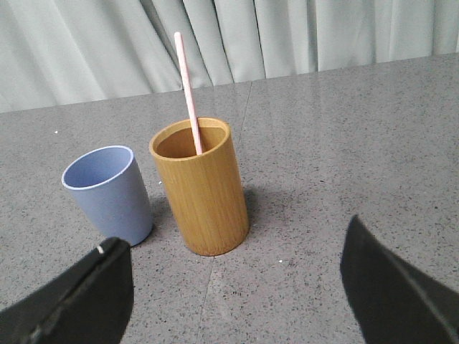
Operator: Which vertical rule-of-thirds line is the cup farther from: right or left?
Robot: right
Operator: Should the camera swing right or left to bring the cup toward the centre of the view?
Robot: left
